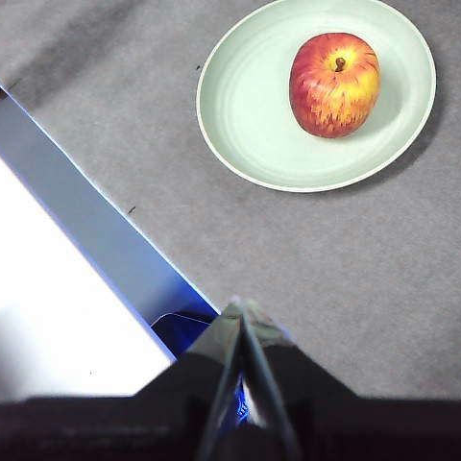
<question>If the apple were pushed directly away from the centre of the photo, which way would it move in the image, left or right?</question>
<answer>right</answer>
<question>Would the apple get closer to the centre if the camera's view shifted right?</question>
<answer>yes</answer>
